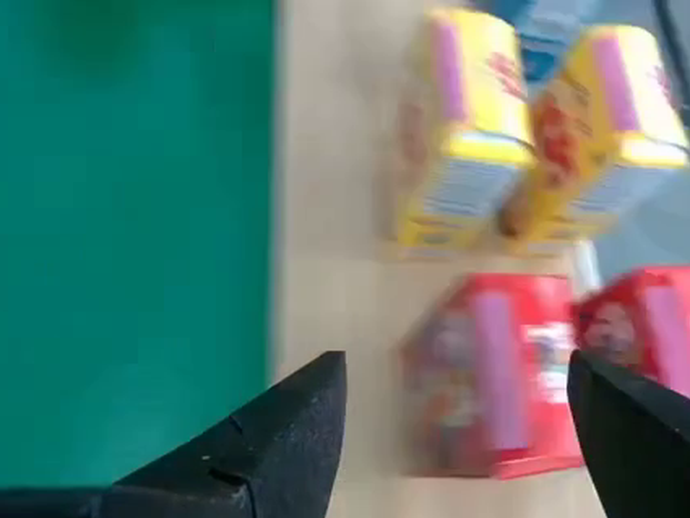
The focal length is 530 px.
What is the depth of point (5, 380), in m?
0.28
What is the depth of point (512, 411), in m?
0.17
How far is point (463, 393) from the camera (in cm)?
19.4
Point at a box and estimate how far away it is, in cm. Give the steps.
Location: (486, 351)
Edge pixels: (482, 274), (496, 476)
Size in pixels = sqrt((496 - 482)^2 + (476 - 274)^2) = 202 px
Physical size: about 6.8 cm
Distance = focal length * physical size / size in pixels = 530 * 6.8 / 202 = 17.8 cm
